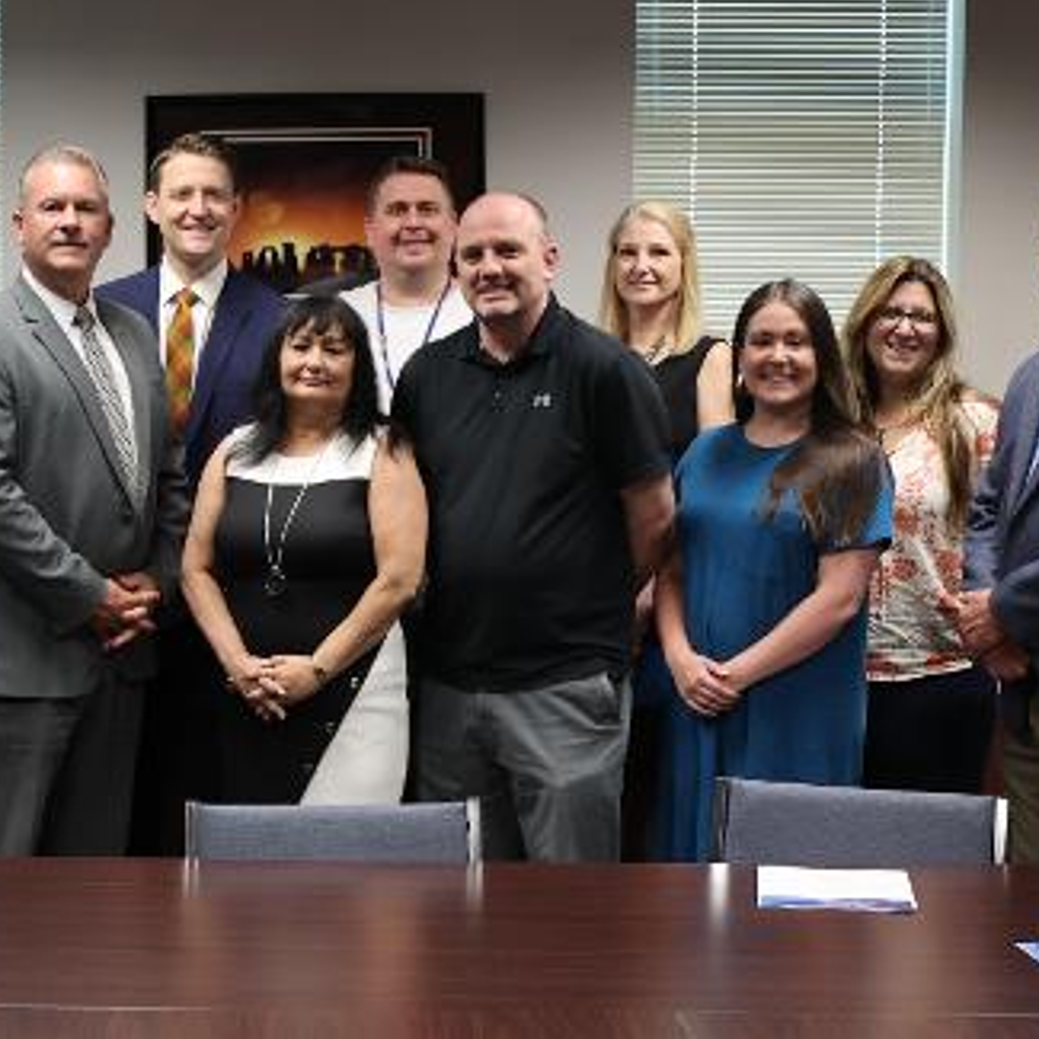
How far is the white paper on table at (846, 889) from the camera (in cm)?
334.8
